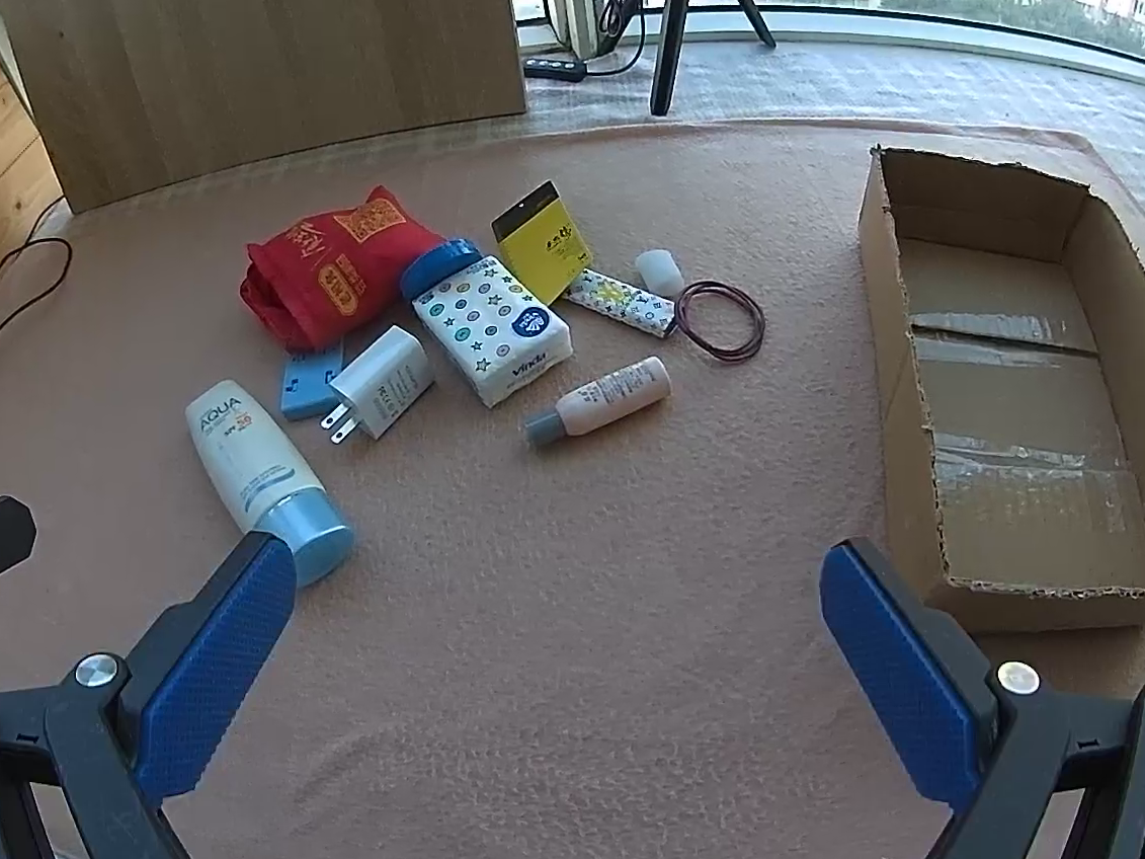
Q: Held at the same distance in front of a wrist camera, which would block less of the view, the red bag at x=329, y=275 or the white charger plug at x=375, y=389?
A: the white charger plug
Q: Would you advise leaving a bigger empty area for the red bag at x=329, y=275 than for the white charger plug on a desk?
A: yes
